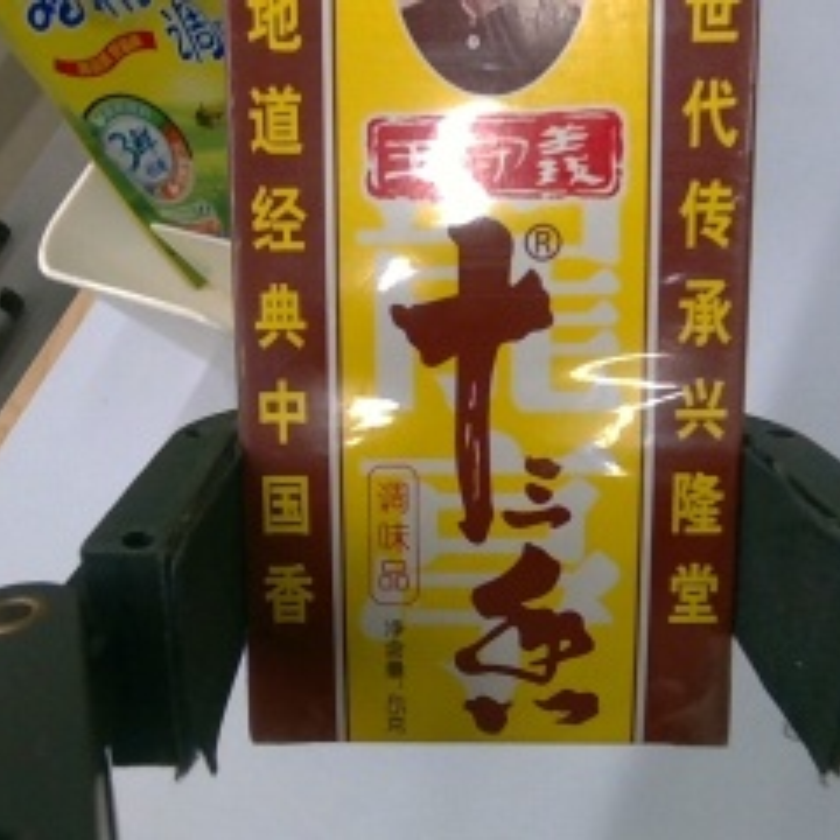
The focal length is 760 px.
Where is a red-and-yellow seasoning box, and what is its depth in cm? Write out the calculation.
Pixel: (491, 148)
Edges: (243, 372), (740, 372)
Size in pixels = 740 − 243 = 497 px
Actual size ≈ 5.2 cm
Depth = focal length × actual size ÷ size in pixels = 760 × 5.2 ÷ 497 = 8.0 cm
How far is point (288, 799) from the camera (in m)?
0.24
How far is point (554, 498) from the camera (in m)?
0.08
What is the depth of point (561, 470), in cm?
8.0
